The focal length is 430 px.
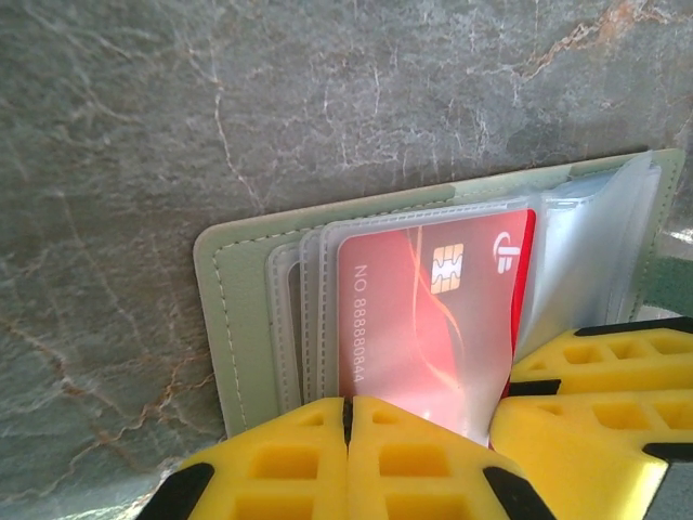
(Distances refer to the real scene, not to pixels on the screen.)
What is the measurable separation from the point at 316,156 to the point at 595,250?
102 mm

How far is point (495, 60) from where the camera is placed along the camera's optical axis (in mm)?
93

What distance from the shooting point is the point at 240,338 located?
0.084 m

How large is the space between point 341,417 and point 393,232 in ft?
0.120

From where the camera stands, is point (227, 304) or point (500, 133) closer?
point (227, 304)

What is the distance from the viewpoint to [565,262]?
126mm

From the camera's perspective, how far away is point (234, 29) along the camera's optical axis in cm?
6.5

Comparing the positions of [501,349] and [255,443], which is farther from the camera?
[501,349]

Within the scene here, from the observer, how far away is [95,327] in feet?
0.229

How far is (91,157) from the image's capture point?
0.061m

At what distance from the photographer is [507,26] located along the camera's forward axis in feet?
0.301

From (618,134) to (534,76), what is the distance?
4.7 cm

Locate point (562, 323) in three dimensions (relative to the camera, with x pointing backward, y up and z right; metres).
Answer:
(-0.137, -0.020, 0.072)

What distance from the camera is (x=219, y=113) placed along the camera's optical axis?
0.223 feet

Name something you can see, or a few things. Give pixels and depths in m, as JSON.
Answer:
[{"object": "red card", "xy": [422, 325], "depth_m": 0.095}]

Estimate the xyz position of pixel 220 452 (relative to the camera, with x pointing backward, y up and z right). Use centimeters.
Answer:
(-6.8, -3.1, -1.9)

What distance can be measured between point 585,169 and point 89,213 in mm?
128
